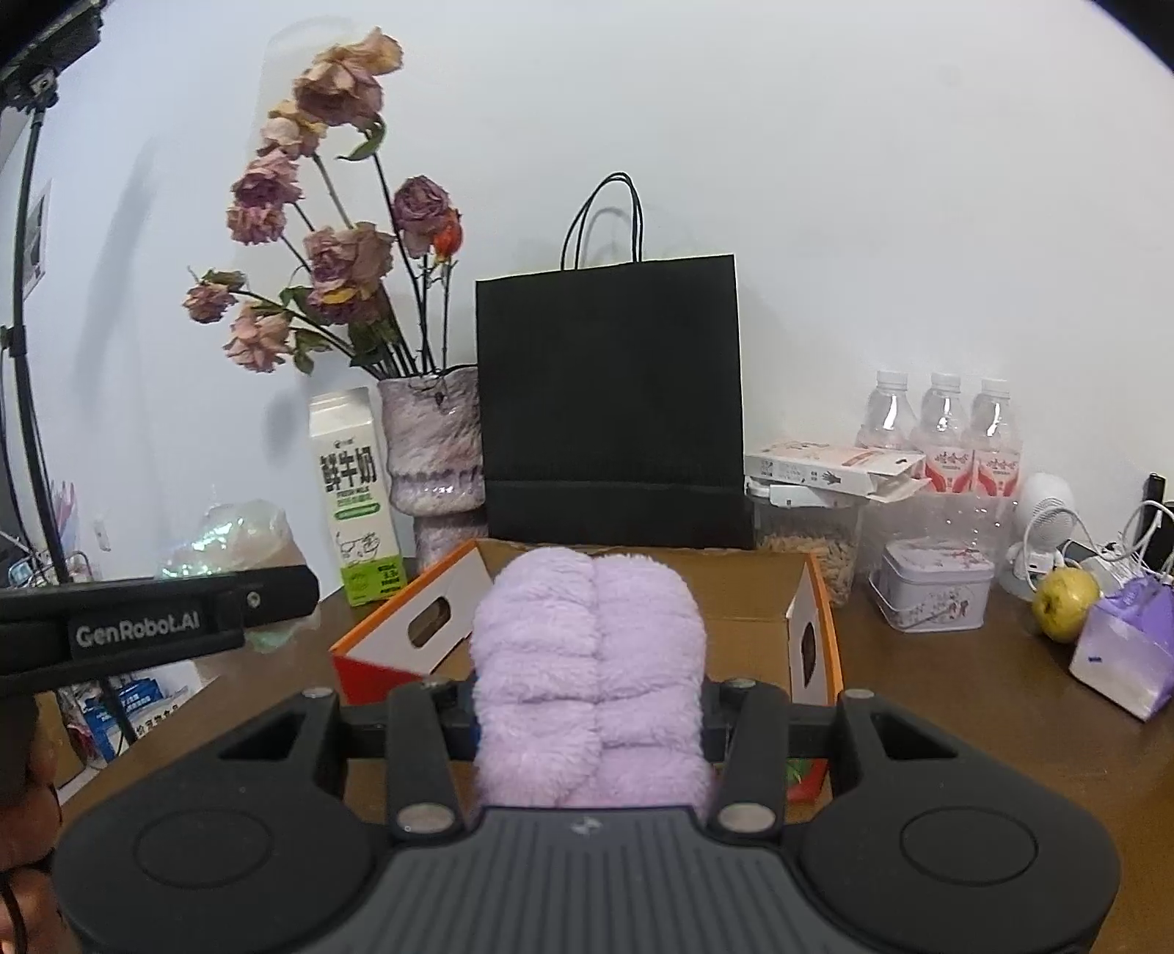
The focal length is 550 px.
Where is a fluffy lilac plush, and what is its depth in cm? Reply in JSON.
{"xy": [588, 654], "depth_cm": 10.2}
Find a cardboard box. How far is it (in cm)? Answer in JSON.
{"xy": [764, 604], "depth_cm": 47.4}
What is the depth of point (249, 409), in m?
0.750
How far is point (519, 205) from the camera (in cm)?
53.6
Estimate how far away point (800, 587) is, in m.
0.443
